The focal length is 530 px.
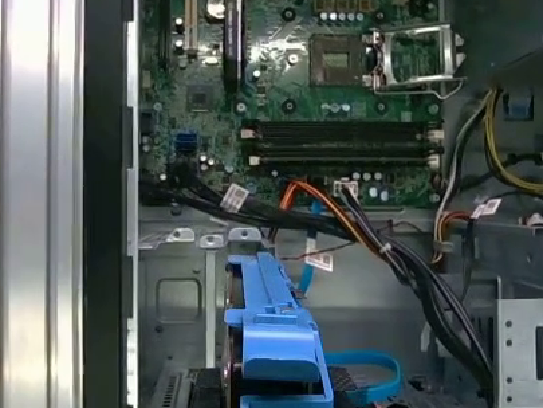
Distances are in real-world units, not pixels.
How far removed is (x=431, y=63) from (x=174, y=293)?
282mm

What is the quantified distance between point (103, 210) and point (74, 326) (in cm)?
20.8

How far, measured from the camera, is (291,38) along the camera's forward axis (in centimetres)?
43.0

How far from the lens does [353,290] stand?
0.454 metres

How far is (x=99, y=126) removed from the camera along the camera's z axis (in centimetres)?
26.0

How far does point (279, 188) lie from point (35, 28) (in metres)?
0.244

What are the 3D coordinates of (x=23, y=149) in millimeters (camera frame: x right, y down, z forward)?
(-206, -45, 426)

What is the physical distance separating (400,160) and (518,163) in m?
0.109

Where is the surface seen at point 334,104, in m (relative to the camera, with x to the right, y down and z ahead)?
(0.050, -0.080, 0.429)

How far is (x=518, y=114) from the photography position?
1.504 feet

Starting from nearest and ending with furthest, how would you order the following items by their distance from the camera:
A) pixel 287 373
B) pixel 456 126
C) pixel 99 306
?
pixel 287 373
pixel 99 306
pixel 456 126

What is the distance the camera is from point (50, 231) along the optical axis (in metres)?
0.427

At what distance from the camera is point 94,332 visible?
26.0 cm

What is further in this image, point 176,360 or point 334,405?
point 176,360

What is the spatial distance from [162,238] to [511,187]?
0.299 metres

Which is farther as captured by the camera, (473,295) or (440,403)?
(440,403)

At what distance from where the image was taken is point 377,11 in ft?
1.432

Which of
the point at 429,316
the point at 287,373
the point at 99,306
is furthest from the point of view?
the point at 429,316

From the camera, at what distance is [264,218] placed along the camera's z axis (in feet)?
1.193

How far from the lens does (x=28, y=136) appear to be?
0.426 metres

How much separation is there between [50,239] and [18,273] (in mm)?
38

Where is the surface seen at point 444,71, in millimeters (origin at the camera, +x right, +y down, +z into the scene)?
(133, -102, 417)

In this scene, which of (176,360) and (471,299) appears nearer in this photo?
(471,299)
